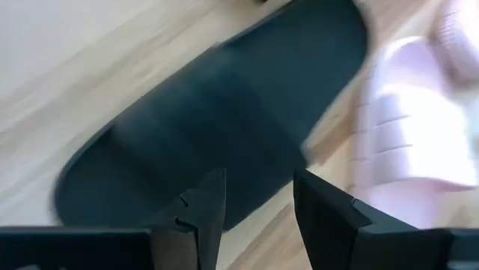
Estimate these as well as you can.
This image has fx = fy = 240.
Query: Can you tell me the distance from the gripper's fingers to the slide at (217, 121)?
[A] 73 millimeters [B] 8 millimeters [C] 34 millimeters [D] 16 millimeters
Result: A
